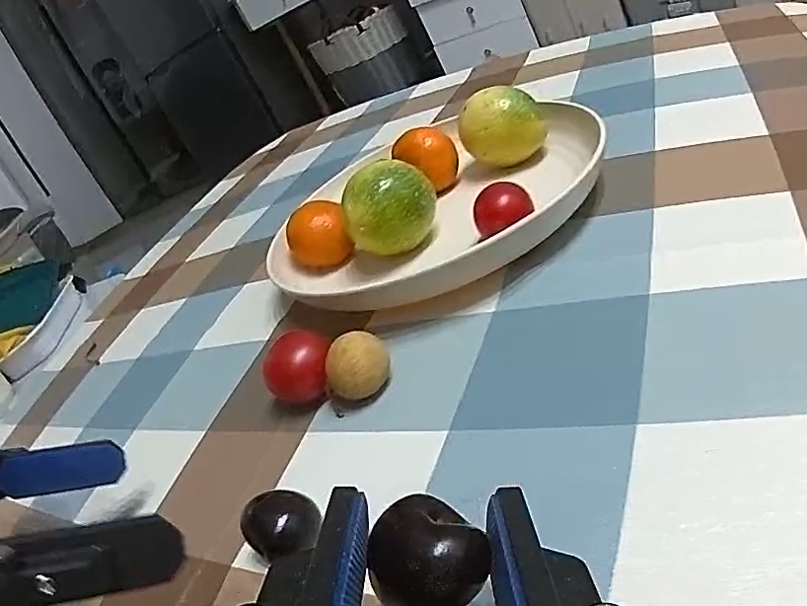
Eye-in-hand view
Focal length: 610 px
Moving the dark plum near x=428, y=558 only sideways to close the gap with the red tomato near x=295, y=365, does it go left or right?
=> left
If both were the same real size, which would look smaller in the photo: the red tomato near x=295, y=365 or the dark plum near x=428, y=558?
=> the red tomato
When the wrist drifts right in the image from above the red tomato near x=295, y=365, is it going toward or away from the dark plum near x=428, y=558?
=> toward
In a left-right mirrored copy of this photo, which side shows the fridge near x=160, y=13, left or right?
=> right
